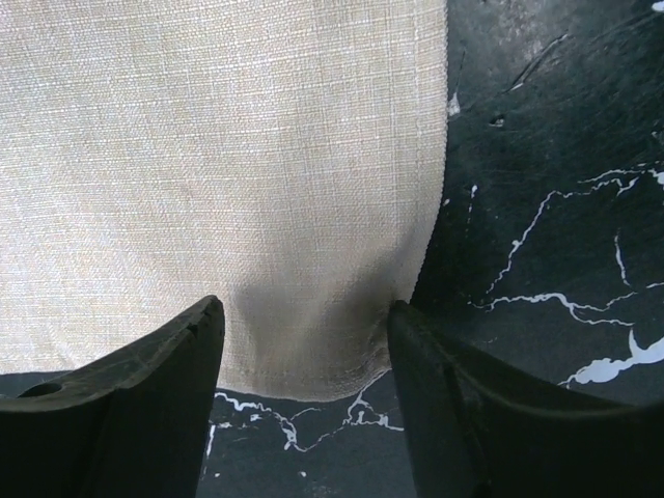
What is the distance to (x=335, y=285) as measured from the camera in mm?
151

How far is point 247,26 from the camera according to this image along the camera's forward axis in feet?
0.435

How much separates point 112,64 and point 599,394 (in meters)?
0.191

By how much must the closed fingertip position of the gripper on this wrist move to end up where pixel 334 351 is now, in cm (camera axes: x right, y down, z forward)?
(1.0, 1.7, 0.9)

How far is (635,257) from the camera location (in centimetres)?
13.5

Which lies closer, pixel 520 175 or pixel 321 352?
pixel 520 175

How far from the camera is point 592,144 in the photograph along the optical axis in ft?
0.420

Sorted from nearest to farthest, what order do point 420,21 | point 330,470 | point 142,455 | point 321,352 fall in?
point 142,455, point 420,21, point 321,352, point 330,470

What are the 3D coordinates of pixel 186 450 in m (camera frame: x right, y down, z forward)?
(-0.034, 0.047, 0.102)

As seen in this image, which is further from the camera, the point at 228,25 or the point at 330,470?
the point at 330,470

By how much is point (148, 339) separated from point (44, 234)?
91 mm

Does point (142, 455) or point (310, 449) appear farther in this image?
point (310, 449)

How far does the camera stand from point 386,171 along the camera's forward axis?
138 mm

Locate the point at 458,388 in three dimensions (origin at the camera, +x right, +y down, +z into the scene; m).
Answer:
(0.022, 0.025, 0.080)

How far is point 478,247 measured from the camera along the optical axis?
5.60 inches

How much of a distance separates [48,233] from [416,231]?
0.133m

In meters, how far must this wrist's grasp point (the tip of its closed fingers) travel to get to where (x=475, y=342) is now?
0.059

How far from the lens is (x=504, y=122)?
0.130m

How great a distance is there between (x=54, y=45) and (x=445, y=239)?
14.0 cm

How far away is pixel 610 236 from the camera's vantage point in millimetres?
135

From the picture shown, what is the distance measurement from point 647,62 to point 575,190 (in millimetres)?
36

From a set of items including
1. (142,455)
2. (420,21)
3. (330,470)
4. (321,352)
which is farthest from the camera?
(330,470)

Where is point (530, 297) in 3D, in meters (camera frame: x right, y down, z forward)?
(0.063, 0.015, 0.144)

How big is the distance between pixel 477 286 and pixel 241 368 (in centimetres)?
8.9

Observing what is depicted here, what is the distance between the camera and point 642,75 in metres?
0.121

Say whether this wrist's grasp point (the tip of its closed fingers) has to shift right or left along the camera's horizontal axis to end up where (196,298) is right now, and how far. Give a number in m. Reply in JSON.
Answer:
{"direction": "left", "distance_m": 0.040}

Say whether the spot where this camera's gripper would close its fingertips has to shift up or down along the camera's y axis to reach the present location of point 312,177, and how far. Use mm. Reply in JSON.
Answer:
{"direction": "up", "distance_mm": 42}
